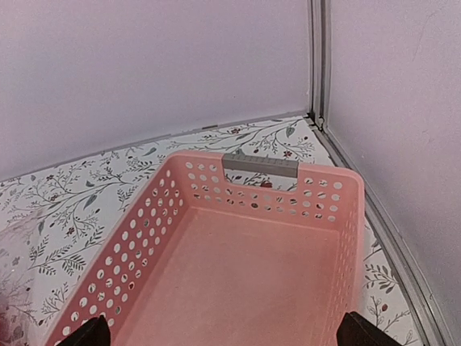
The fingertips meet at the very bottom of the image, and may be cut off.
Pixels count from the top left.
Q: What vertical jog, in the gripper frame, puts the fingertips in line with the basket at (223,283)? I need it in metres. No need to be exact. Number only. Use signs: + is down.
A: 0.11
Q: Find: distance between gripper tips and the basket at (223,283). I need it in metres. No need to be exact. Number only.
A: 0.18
